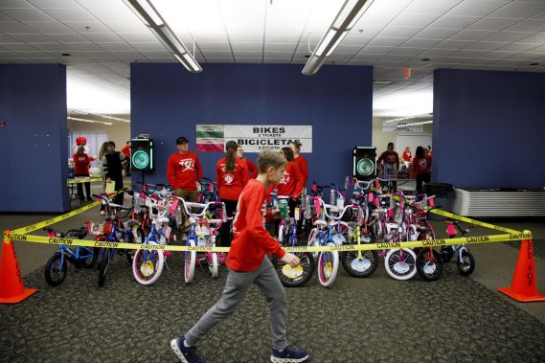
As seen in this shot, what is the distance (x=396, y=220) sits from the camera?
445cm

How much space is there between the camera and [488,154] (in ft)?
25.4

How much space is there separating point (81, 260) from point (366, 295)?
10.1 ft

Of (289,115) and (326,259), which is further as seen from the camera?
(289,115)

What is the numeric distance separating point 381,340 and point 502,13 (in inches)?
164

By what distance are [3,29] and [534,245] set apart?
332 inches

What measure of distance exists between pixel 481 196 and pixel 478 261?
3.13m

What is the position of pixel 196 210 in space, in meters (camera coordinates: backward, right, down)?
(-4.89, -1.03, 0.39)

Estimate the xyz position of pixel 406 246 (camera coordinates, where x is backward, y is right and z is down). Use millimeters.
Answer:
(-3444, 1271, 617)

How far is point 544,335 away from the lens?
2772 mm

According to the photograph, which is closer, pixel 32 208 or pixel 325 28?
pixel 325 28

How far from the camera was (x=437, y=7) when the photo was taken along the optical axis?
13.9 ft

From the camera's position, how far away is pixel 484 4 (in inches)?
163

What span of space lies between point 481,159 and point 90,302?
25.3ft

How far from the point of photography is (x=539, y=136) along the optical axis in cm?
785

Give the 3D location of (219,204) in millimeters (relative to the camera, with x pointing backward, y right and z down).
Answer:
(-4487, -656, 285)

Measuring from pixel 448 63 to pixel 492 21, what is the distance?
2.41 m

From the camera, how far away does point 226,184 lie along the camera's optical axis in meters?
4.58

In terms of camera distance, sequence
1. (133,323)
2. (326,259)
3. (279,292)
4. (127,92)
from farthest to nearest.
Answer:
(127,92) > (326,259) > (133,323) > (279,292)

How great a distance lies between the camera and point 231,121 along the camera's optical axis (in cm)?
729

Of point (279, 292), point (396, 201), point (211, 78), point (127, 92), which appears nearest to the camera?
point (279, 292)

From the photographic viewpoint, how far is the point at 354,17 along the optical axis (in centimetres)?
333
